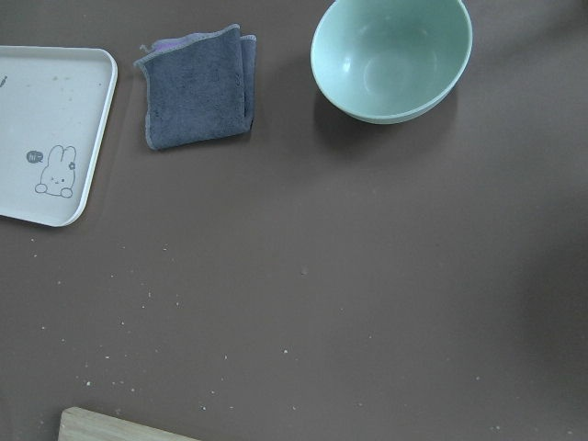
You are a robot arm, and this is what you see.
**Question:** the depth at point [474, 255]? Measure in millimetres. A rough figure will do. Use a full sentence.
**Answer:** The distance between the lens and point [474, 255] is 365 mm.

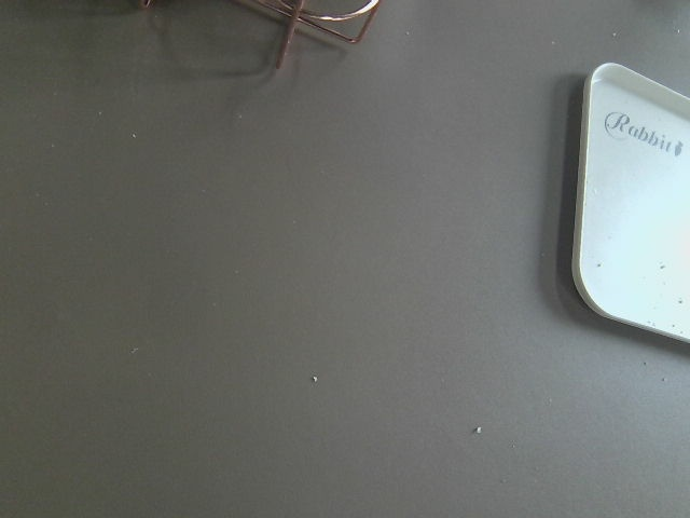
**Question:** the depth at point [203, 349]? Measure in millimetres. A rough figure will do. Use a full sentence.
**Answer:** The distance between the lens and point [203, 349] is 278 mm.

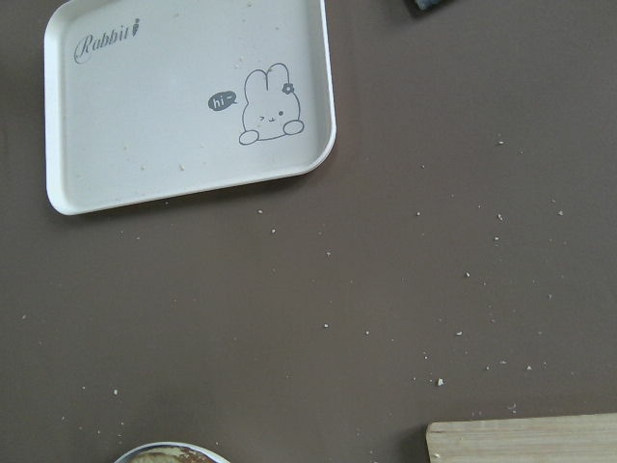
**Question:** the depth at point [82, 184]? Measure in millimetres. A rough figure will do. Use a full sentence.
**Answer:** The distance between the lens and point [82, 184] is 445 mm.

